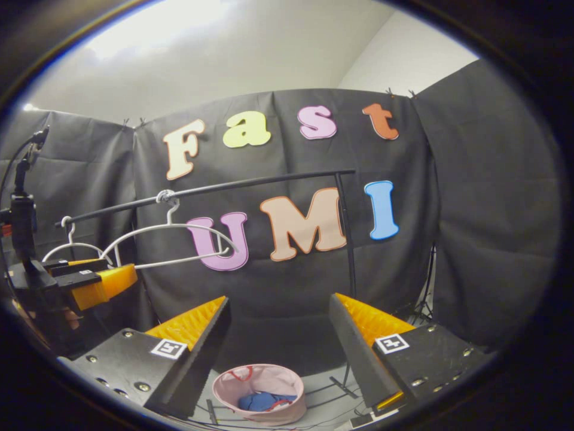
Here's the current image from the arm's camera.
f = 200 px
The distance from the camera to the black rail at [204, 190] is 44.6 cm.
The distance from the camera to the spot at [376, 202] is 82.0 cm.
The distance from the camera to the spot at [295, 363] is 76.3 cm.
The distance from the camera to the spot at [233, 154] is 85.4 cm.
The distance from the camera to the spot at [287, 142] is 86.5 cm.
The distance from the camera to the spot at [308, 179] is 84.2 cm.
